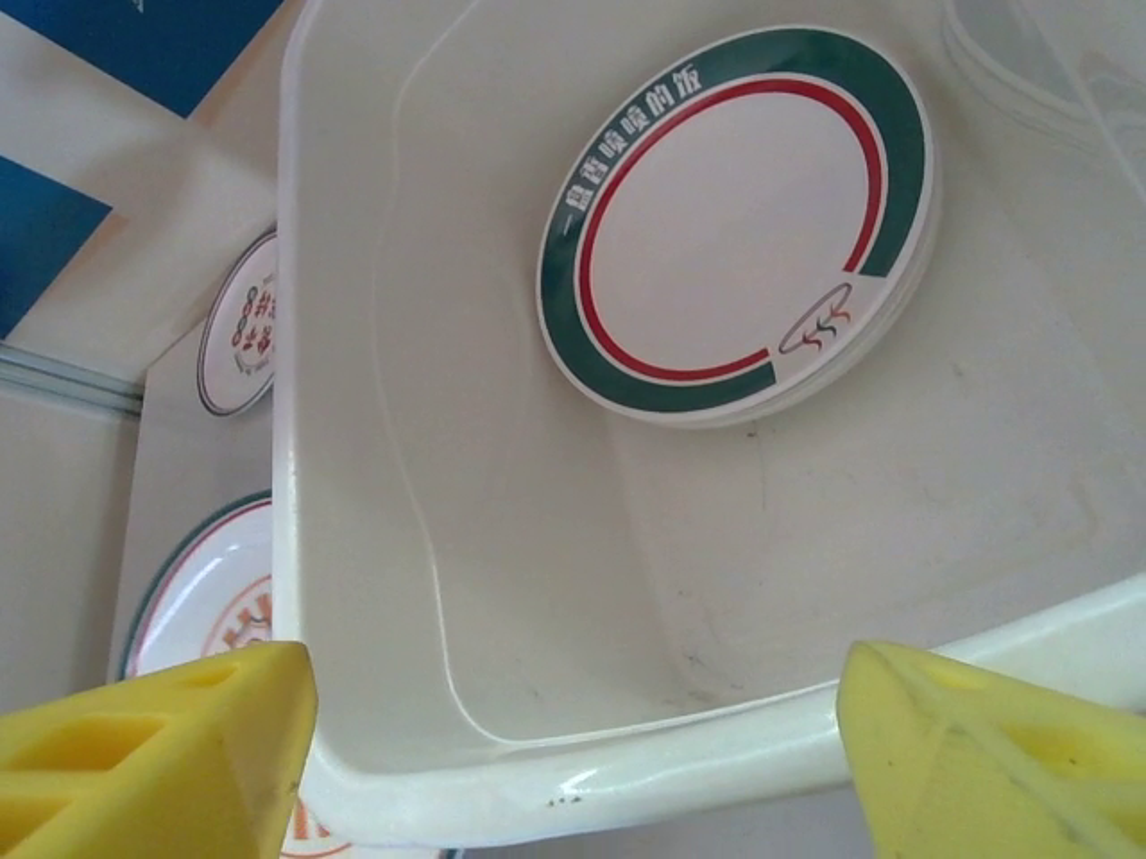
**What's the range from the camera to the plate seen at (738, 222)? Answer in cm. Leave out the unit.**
30.7

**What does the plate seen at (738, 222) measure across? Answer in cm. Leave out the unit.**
17.4

